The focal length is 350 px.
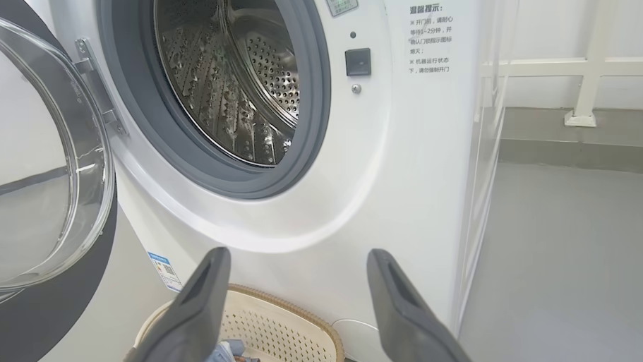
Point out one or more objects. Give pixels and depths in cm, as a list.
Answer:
- basket (289, 323): 51.2 cm
- white railing (598, 68): 99.9 cm

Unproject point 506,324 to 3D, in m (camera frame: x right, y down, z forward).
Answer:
(0.312, 0.243, 0.588)

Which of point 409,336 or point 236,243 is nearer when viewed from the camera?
point 409,336

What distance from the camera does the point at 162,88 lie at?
21.21 inches

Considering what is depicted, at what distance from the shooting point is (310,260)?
1.475 feet

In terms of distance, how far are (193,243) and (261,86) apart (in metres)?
0.412

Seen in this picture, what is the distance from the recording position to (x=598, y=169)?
975 millimetres

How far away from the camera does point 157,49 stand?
1.734 feet

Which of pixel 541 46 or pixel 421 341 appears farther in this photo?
pixel 541 46

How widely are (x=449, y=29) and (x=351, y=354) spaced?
1.498 feet

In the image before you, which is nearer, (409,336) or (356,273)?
(409,336)

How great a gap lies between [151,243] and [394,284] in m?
0.668

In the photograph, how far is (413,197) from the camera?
0.338 m

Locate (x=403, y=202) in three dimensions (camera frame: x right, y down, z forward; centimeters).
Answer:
(7.8, 2.2, 34.6)

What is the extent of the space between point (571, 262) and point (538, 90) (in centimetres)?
64.5

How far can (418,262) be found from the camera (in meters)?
0.371

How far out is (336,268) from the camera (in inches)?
17.14

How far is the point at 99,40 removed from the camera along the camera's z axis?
0.460 metres
